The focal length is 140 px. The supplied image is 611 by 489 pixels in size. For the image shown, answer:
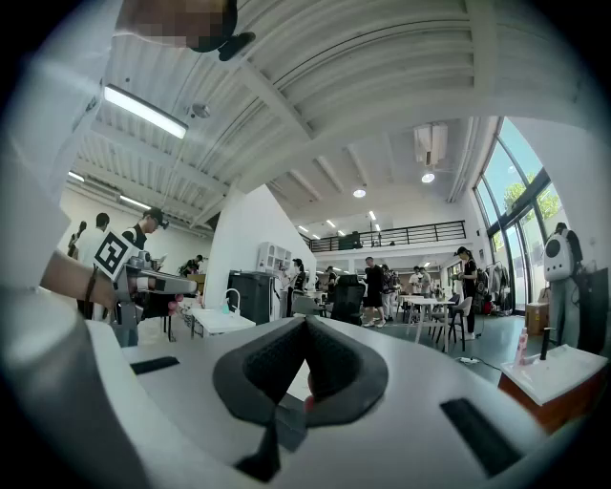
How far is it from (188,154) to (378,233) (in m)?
7.14

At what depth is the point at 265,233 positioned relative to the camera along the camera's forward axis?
3552 mm

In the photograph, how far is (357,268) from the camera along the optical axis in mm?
7096

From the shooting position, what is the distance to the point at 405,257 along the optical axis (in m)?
5.59

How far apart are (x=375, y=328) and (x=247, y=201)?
4194mm

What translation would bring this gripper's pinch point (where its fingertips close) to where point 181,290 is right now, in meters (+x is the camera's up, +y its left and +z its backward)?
(-0.022, 0.204, -0.086)

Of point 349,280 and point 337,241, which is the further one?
point 337,241

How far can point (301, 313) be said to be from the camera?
1984 mm

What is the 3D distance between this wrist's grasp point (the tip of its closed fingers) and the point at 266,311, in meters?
2.04

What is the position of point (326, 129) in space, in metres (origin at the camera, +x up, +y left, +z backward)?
(1.199, -0.195, -1.234)

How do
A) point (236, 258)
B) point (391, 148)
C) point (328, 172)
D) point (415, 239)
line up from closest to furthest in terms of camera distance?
point (236, 258) → point (391, 148) → point (415, 239) → point (328, 172)

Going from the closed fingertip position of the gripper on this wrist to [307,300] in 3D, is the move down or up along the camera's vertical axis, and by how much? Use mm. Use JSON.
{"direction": "down", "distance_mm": 708}

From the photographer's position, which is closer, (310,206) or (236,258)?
(236,258)

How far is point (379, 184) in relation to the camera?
633.5 centimetres

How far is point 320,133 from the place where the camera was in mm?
1272

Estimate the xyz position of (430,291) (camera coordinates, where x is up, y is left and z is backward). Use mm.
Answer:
(-1228, -3332, -3111)

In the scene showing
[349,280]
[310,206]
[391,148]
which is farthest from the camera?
[310,206]

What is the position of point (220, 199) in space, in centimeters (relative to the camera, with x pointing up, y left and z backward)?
(90.9, 166.8, -245.5)

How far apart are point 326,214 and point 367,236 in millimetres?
2427

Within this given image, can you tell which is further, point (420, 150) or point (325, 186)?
point (325, 186)

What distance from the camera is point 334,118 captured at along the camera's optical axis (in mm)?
1181

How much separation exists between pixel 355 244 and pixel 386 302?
3462 mm

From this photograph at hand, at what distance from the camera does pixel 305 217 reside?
8.35m

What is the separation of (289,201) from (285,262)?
199.58 inches

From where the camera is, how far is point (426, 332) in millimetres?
2164

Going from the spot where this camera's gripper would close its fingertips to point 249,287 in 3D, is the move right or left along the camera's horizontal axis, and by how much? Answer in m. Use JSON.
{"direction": "left", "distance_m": 0.753}

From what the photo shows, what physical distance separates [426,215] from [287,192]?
6691 mm
